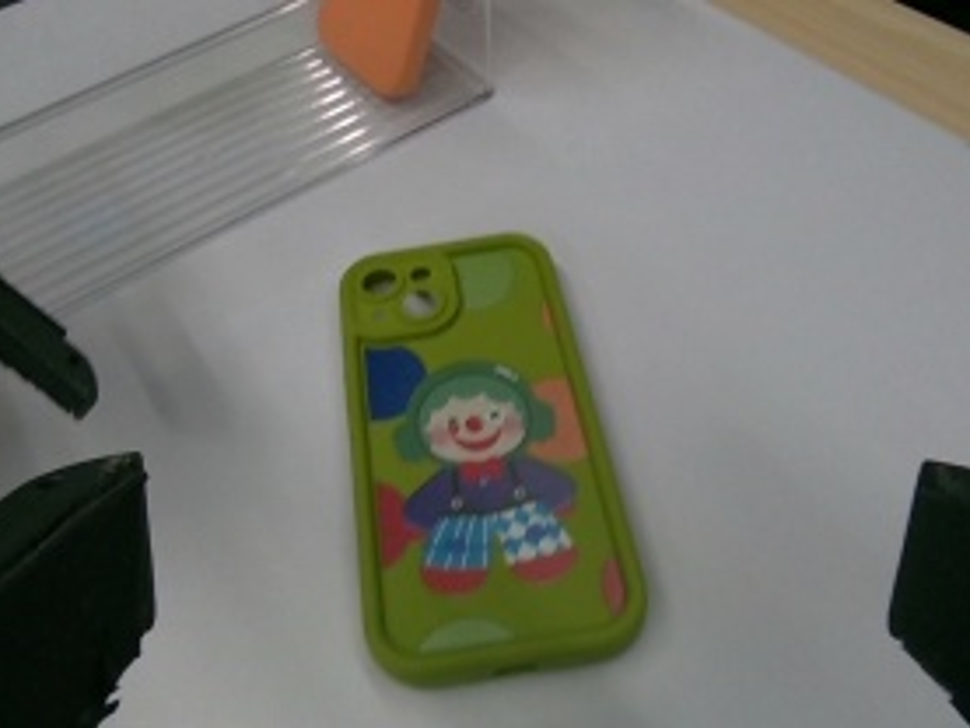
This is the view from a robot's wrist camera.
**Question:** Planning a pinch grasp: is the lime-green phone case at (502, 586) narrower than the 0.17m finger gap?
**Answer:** Yes

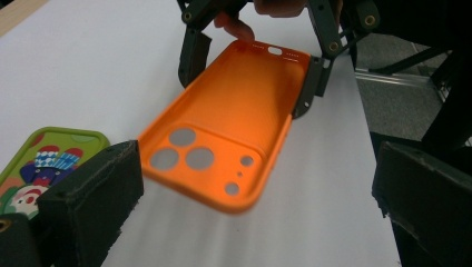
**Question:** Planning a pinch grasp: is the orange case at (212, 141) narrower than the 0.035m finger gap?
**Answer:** No

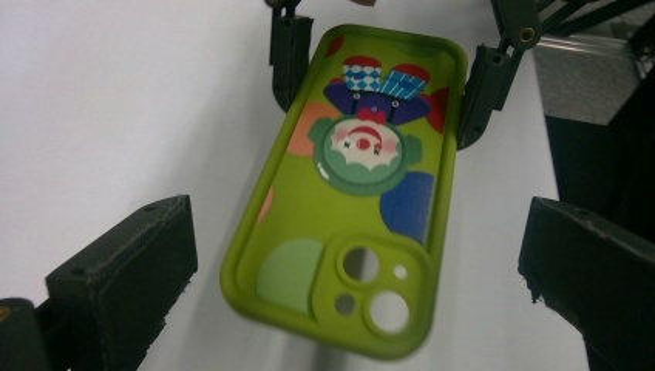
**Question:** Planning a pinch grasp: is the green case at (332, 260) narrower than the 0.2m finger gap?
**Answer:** Yes

